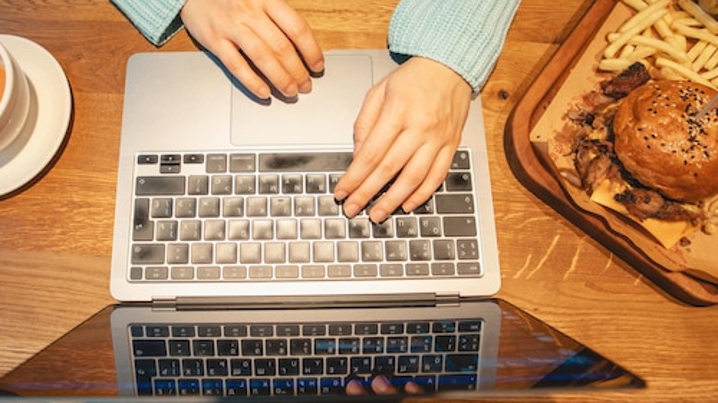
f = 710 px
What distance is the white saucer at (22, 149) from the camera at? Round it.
51 centimeters
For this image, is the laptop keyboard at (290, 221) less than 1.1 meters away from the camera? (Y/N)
Y
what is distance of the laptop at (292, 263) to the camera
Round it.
50 centimeters
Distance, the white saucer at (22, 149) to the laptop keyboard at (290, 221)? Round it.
20 centimeters
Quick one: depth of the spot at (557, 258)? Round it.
51 centimeters
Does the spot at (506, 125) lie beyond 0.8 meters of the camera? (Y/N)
N
